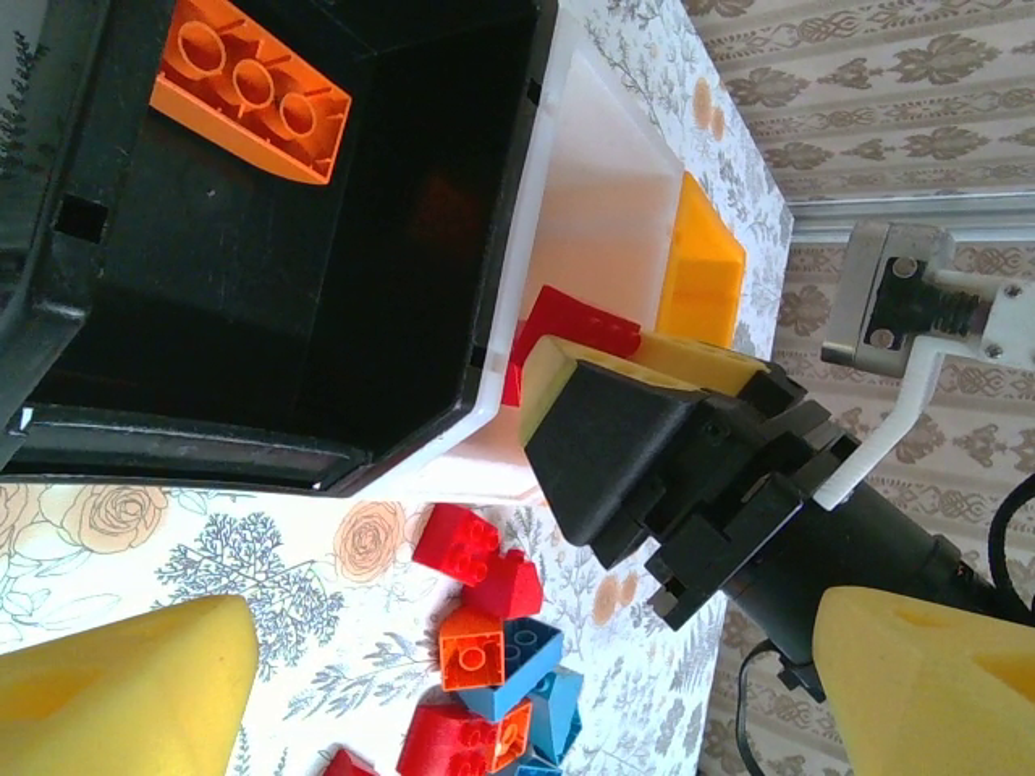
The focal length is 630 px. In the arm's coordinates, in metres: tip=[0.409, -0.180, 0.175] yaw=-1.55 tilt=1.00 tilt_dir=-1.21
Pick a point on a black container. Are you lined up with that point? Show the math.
Black container: pixel (243, 445)
Spot straight below the gripper: (140, 480)
Offset right in the picture ≈ 0.022 m
Offset up in the picture ≈ 0.007 m
Picture right, in the arm's axes = (cos(yaw), sin(yaw)) = (cos(-1.55), sin(-1.55)) = (0.021, -1.000)
Picture up, in the arm's axes = (-sin(yaw), cos(yaw)) = (1.000, 0.021)
Move = offset right × picture right + offset up × picture up = 0.022 × (0.021, -1.000) + 0.007 × (1.000, 0.021) = (0.007, -0.022) m
New position = tip + move = (0.409, -0.180) + (0.007, -0.022) = (0.416, -0.202) m
Distance to move = √(0.007² + (-0.022)²) = 0.023 m
Lined up (within 0.02 m)? 0.023 ≥ 0.02, so no
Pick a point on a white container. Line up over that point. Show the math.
White container: pixel (599, 180)
Spot straight below the gripper: (140, 480)
Offset right in the picture ≈ 0.222 m
Offset up in the picture ≈ 0.099 m
Picture right, in the arm's axes = (cos(yaw), sin(yaw)) = (cos(-1.55), sin(-1.55)) = (0.021, -1.000)
Picture up, in the arm's axes = (-sin(yaw), cos(yaw)) = (1.000, 0.021)
Move = offset right × picture right + offset up × picture up = 0.222 × (0.021, -1.000) + 0.099 × (1.000, 0.021) = (0.104, -0.220) m
New position = tip + move = (0.409, -0.180) + (0.104, -0.220) = (0.513, -0.400) m
Distance to move = √(0.104² + (-0.220)²) = 0.243 m
Lined up before the move (within 0.02 m)? 0.243 ≥ 0.02, so no
